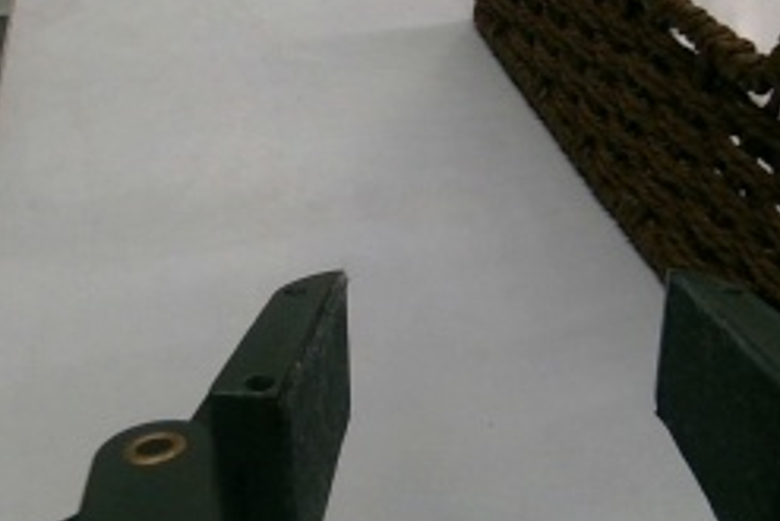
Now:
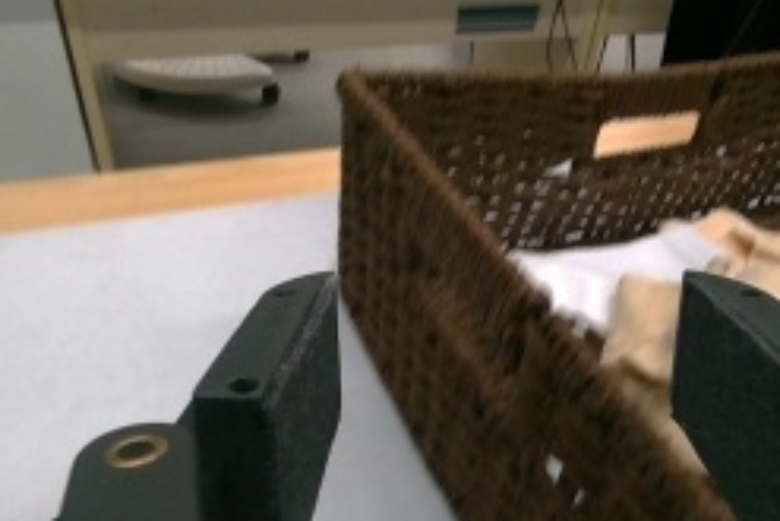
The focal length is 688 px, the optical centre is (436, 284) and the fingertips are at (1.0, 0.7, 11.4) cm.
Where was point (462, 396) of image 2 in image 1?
[678, 67]
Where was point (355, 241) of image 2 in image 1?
out of view
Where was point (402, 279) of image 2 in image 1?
out of view
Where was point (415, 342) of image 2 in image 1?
[601, 28]
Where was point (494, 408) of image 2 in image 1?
[739, 60]
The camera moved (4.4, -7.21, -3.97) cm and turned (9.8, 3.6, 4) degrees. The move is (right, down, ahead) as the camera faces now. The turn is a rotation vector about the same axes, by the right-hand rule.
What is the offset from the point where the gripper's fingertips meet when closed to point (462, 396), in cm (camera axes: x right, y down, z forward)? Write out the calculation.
Match in image 1: (678, 67)
Lens distortion: small
Without the rotation = (678, 67) rotated by (-9.8, -3.6, -4) degrees = (611, 180)
Parallax in y = 180 - 396 = -216 px
Pixels from centre = 180 - 284 = -104 px
Depth = (focal length · move down - pixels from centre · move ahead) / parallax = (688 · (-7.21) - (-104) · (-3.97)) / (-216) = (-4960.48 - 412.88) / (-216) = -5373.36 / (-216) = 24.9 cm
Right of the camera = (x - centre x) · depth / focal length = (462 - 436) · 24.9 / 688 = 0.9 cm
Down from the camera = (y - centre y) · depth / focal length = (396 - 284) · 24.9 / 688 = 4.1 cm
Offset = (right, down, depth) - fingertips = (0.9, 4.1, 24.9) - (1.0, 0.7, 11.4) = (-0.1, 3.4, 13.5) cm
Would closing now pinch that exact spot? no
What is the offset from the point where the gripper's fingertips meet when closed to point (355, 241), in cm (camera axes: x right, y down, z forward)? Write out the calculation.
Match in image 1: out of view, so can't triangulate
Depth ≈ 32.3 cm
Right of the camera = (x - centre x) · depth / focal length = (355 - 436) · 32.3 / 688 = -3.8 cm
Down from the camera = (y - centre y) · depth / focal length = (241 - 284) · 32.3 / 688 = -2.0 cm
Offset = (right, down, depth) - fingertips = (-3.8, -2.0, 32.3) - (1.0, 0.7, 11.4) = (-4.8, -2.7, 20.9) cm
Would closing now pinch that exact spot? no
